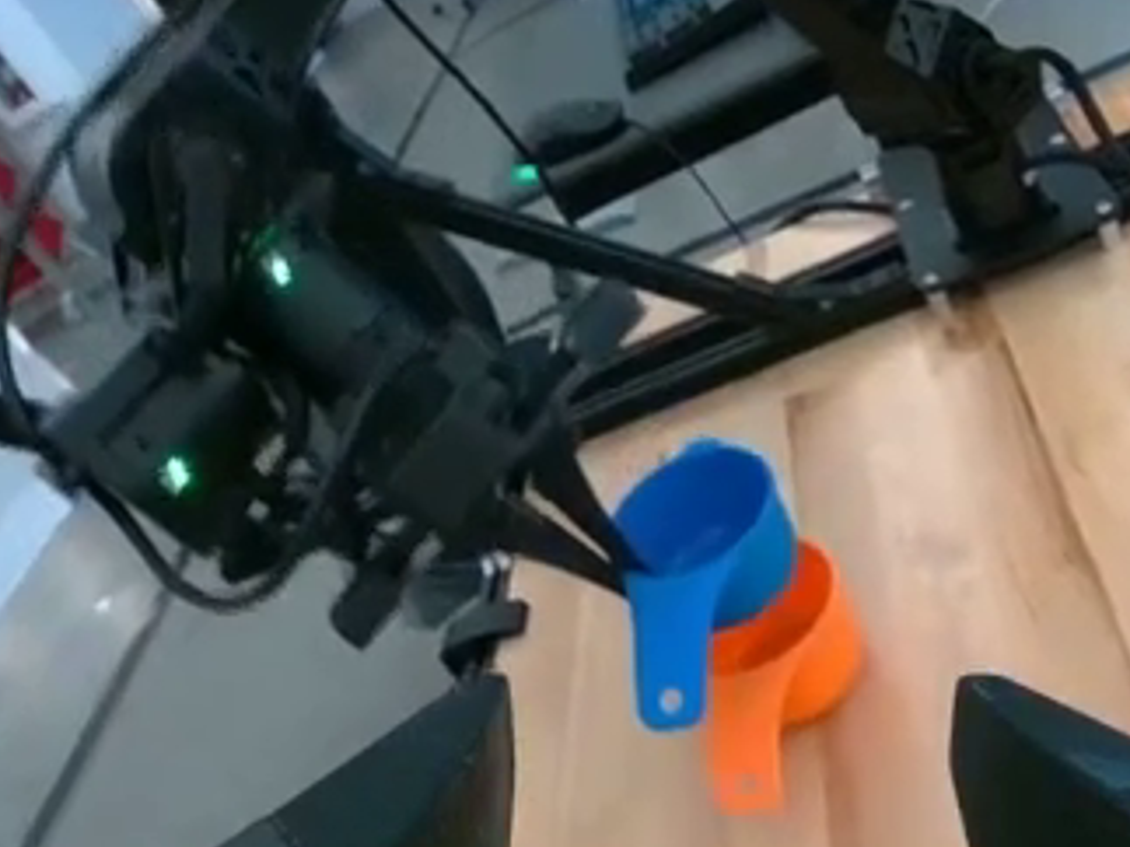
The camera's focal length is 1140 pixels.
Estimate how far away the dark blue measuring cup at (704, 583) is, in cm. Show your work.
Real span ≈ 6.9 cm
Edges: (628, 592), (788, 574)
Span in the image = √((788 − 628)² + (592 − 574)²) = 161 px
Depth = focal length × real span ÷ span in the image = 1140 × 6.9 ÷ 161 = 48.9 cm
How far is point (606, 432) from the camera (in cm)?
80.9
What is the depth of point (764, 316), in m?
0.76
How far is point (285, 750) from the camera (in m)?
2.15
